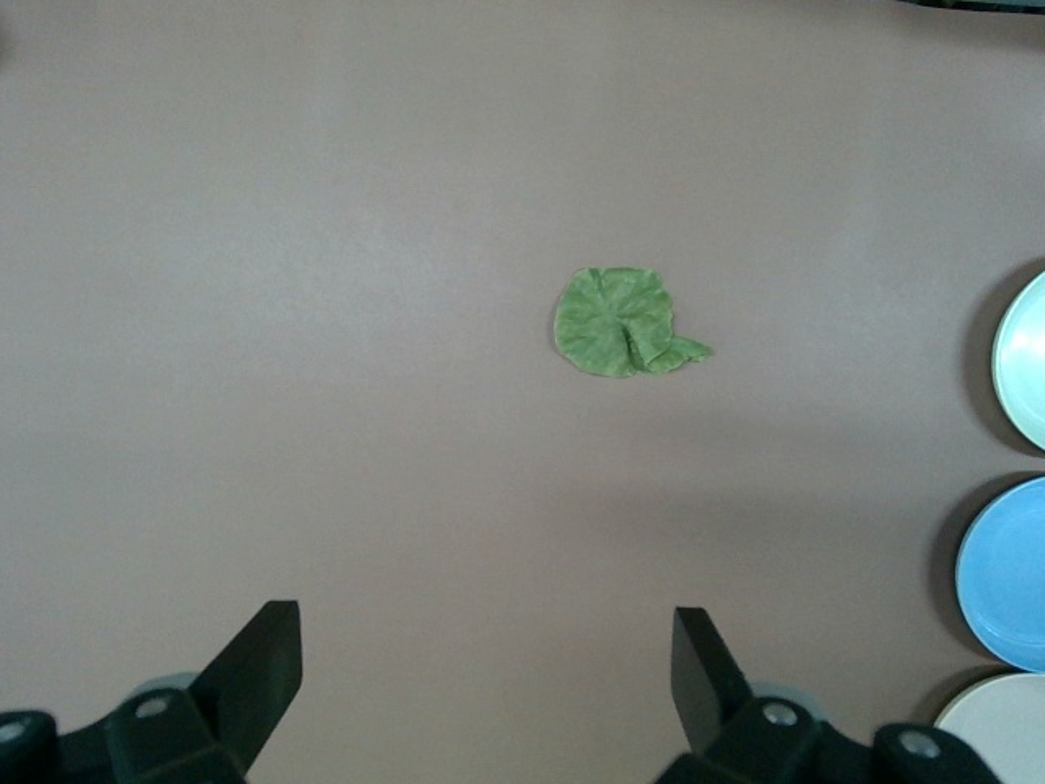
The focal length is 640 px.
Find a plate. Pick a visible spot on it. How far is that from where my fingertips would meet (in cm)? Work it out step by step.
Where the fingertips would meet: pixel (487, 638), depth ≈ 16.4 cm
Plate: pixel (1000, 572), depth ≈ 62.0 cm
Ahead = object depth - fingertip depth = 62.0 - 16.4 = 45.6 cm
Right of the fingertips ≈ 47.8 cm
Down from the fingertips ≈ 10.9 cm
Total distance = √(ahead² + right² + down²) = √(45.6² + 47.8² + 10.9²) = 67.0 cm
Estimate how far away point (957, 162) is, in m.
0.596
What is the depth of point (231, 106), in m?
0.600
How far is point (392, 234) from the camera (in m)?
0.609
